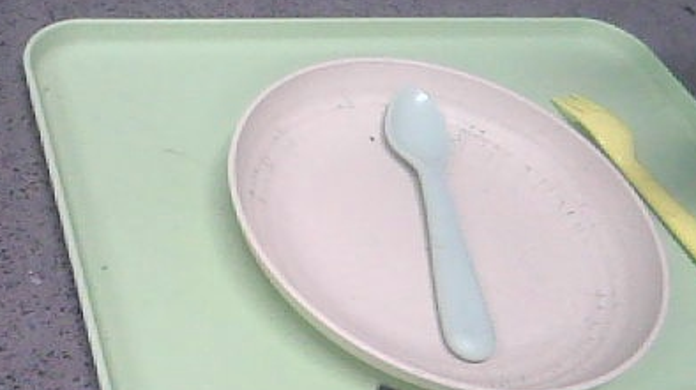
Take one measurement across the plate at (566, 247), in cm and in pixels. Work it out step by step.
True span ≈ 19.6 cm
Edges: (237, 126), (656, 335)
Span in pixels = sqrt((656 - 237)^2 + (335 - 126)^2) = 468 px
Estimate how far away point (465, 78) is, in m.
0.45
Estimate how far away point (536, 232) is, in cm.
41.7
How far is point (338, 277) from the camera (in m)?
0.37
